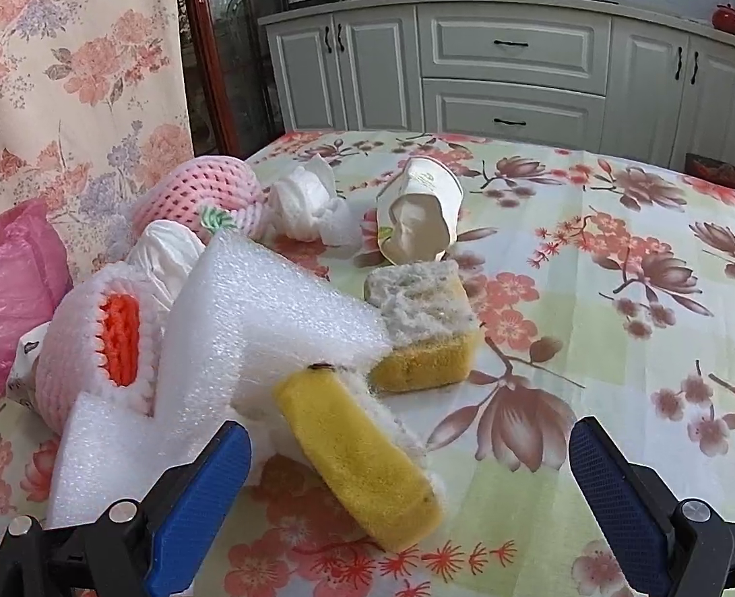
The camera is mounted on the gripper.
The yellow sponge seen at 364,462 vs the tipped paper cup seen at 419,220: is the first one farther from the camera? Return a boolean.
False
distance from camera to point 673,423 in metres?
0.149 metres from the camera.
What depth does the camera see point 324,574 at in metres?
Estimated at 0.133 metres.
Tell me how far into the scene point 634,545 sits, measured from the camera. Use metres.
0.062 metres.
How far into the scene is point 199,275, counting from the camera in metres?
It's 0.134 metres away.
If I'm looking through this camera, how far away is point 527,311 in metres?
About 0.219 metres from the camera.
